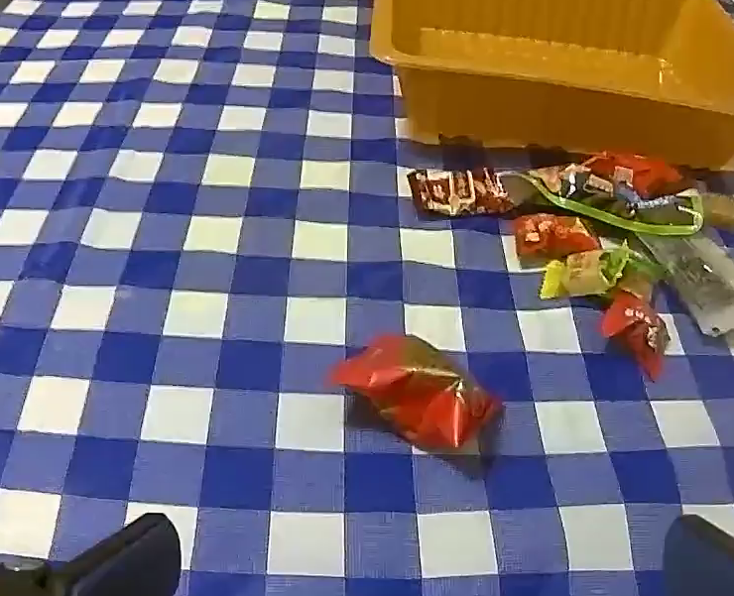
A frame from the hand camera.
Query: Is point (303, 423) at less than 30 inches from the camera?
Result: yes
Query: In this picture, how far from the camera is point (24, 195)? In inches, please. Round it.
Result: Approximately 15 inches.
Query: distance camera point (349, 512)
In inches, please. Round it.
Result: Approximately 11 inches.
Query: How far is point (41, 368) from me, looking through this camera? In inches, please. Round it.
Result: Point (41, 368) sits about 12 inches away.
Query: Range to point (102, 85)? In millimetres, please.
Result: That's 469 millimetres.
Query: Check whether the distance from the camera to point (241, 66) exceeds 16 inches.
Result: yes
